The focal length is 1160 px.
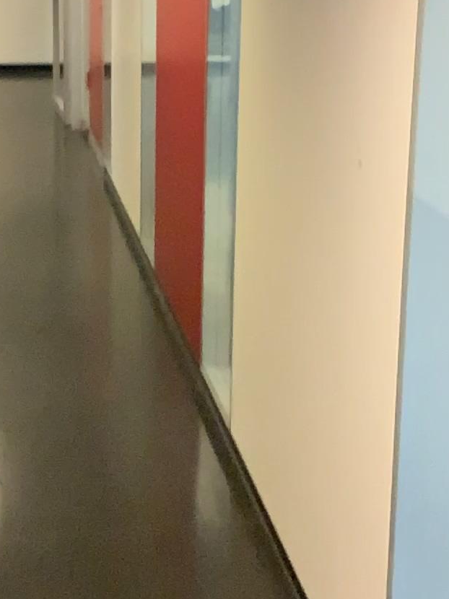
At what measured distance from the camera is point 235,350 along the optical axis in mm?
3186

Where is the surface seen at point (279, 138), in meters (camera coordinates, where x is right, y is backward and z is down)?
(0.12, -2.61, -0.36)

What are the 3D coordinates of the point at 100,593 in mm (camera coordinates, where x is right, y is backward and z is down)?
(-270, -2577, 633)

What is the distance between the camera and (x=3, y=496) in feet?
9.73

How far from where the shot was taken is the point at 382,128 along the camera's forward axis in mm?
1932

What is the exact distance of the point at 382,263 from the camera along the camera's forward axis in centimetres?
197

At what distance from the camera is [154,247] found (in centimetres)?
412

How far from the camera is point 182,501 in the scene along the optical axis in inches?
117

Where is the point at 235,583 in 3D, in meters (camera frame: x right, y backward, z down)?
(0.02, -2.63, 0.62)

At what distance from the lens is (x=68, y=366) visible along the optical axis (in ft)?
12.5

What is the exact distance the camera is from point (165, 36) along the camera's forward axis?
3.77 m

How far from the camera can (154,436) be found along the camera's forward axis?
332cm
